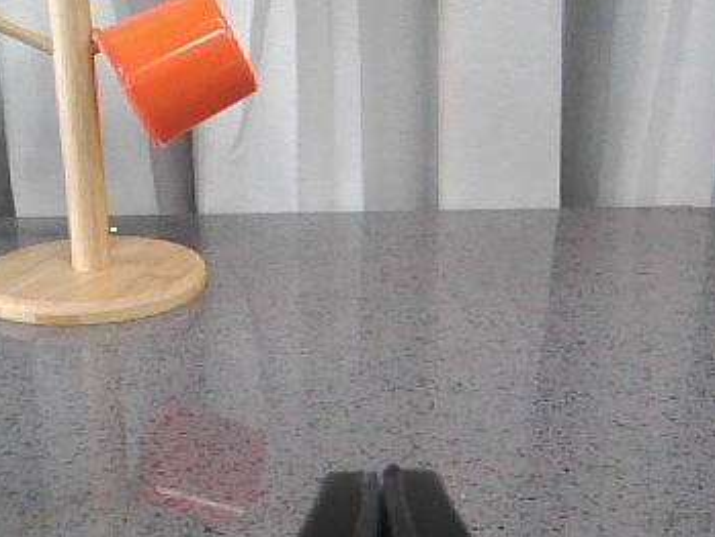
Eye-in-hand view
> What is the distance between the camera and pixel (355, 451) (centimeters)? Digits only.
41.6
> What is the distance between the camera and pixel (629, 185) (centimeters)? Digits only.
79.7
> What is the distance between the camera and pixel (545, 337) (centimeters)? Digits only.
54.0
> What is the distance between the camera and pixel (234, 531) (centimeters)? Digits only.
35.9
